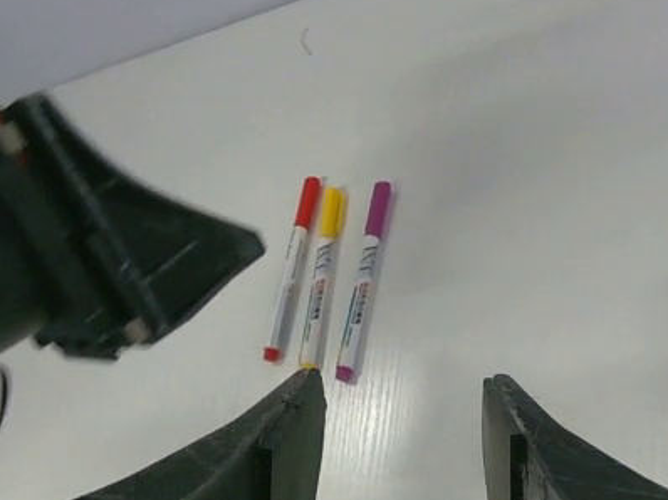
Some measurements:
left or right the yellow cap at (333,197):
left
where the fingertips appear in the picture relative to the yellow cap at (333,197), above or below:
below
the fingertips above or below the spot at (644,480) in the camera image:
above
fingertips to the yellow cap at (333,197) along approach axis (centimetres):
27.9
